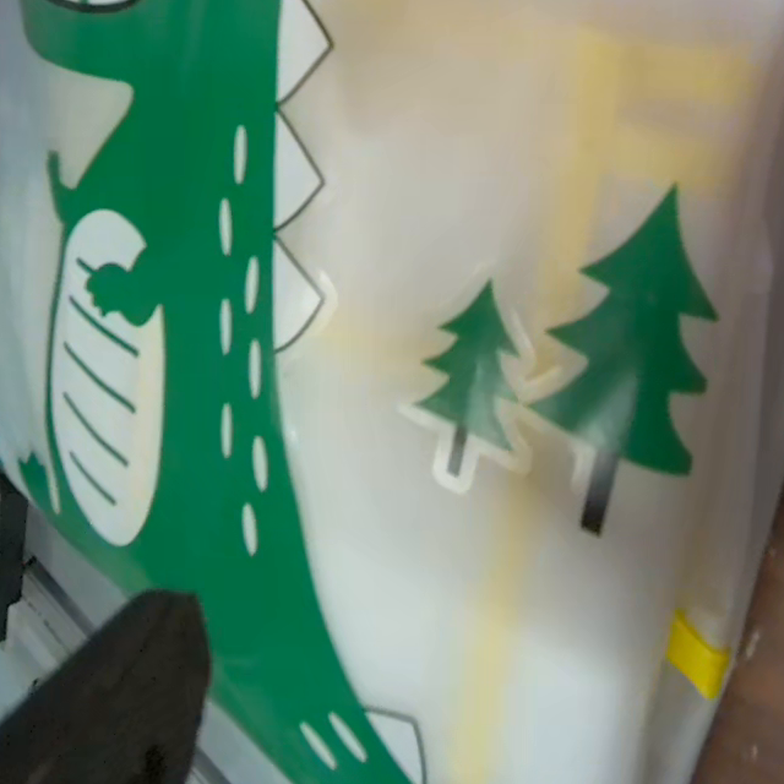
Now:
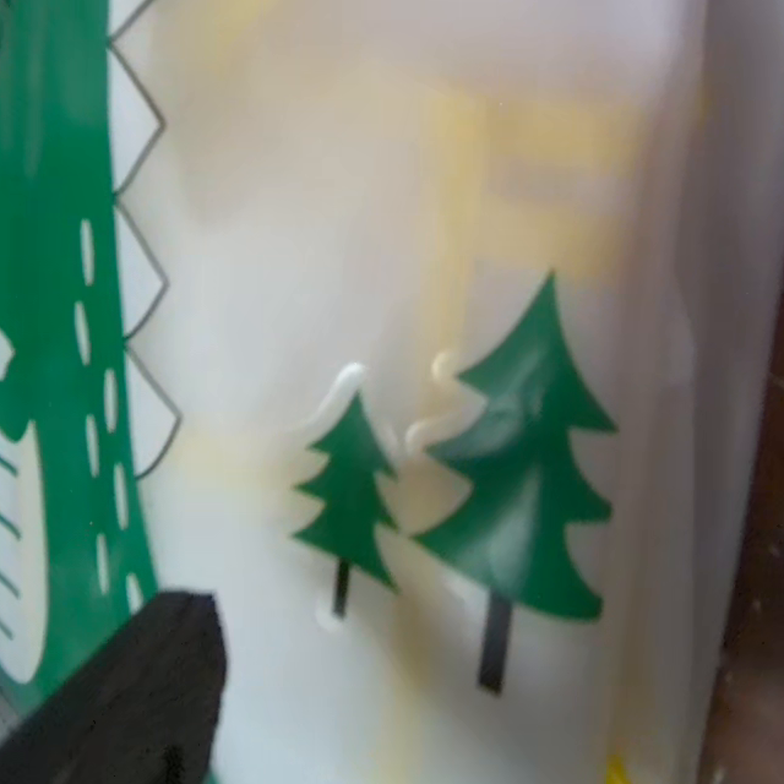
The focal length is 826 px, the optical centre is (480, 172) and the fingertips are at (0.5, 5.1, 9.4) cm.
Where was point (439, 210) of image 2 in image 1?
[574, 131]
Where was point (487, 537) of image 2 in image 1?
[597, 404]
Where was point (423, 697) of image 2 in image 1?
[529, 536]
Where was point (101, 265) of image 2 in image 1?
[254, 166]
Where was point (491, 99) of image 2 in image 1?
[629, 40]
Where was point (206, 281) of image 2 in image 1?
[358, 181]
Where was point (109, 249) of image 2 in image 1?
[265, 152]
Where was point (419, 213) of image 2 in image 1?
[562, 134]
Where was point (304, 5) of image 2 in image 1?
out of view
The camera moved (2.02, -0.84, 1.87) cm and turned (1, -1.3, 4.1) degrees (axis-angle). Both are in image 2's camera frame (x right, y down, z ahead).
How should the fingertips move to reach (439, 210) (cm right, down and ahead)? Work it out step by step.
Match in image 1: (574, 131)
Lens distortion: small
Corrected for the turn = (574, 131) rotated by (-1, 1.3, -4.1) degrees = (590, 138)
Disparity in x = 590 − 439 = 151 px
Pixels from centre = 590 − 480 = 110 px
Depth = (focal length × move right − pixels from centre × move ahead) ÷ disparity = (826 × 2.02 − 110 × 1.87) ÷ 151 = (1668.52 − 205.7) ÷ 151 = 1462.82 ÷ 151 = 9.7 cm
Right of the camera = (x − centre x) × depth ÷ focal length = (439 − 480) × 9.7 ÷ 826 = -0.5 cm
Down from the camera = (y − centre y) × depth ÷ focal length = (210 − 172) × 9.7 ÷ 826 = 0.4 cm
Offset = (right, down, depth) − fingertips = (-0.5, 0.4, 9.7) − (0.5, 5.1, 9.4) = (-1.0, -4.7, 0.3) cm
Between the fingers? no
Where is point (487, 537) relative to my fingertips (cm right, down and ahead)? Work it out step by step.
Match in image 1: (597, 404)
Lens distortion: small
Corrected for the turn = (597, 404) rotated by (-1, 1.3, -4.1) degrees = (634, 411)
Disparity in x = 634 − 487 = 147 px
Pixels from centre = 634 − 480 = 154 px
Depth = (focal length × move right − pixels from centre × move ahead) ÷ disparity = (826 × 2.02 − 154 × 1.87) ÷ 147 = (1668.52 − 287.98) ÷ 147 = 1380.54 ÷ 147 = 9.4 cm
Right of the camera ≈ 0.1 cm
Down from the camera ≈ 3.9 cm
Offset = (right, down, depth) − fingertips = (0.1, 3.9, 9.4) − (0.5, 5.1, 9.4) = (-0.4, -1.2, 0.0) cm
Between the fingers? maybe
